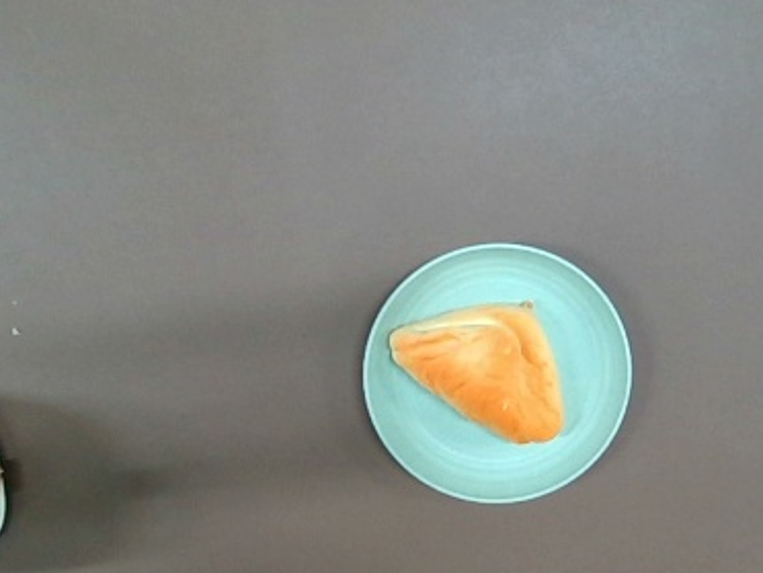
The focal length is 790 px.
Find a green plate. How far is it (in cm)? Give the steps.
Pixel: (429, 434)
Endpoints: (364, 373), (630, 373)
Span in the image = 630 − 364 = 266 px
Physical span ≈ 20.1 cm
Distance from the camera = focal length × physical span ÷ span in the image = 790 × 20.1 ÷ 266 = 59.7 cm
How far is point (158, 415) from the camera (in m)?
0.616
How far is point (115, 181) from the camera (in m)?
0.574
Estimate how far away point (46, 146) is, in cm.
56.8
